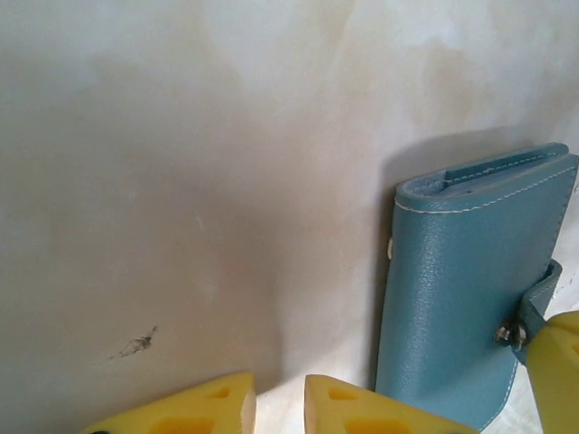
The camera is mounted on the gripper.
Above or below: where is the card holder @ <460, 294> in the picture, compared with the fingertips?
above
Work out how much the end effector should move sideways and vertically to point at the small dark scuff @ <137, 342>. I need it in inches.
left: 1.0 in, up: 1.0 in
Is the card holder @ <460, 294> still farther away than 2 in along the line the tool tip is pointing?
no
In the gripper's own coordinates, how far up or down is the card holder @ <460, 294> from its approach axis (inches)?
up: 0.5 in
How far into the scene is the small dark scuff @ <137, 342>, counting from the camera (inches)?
about 2.9 in
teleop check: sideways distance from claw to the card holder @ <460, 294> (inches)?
right: 1.9 in
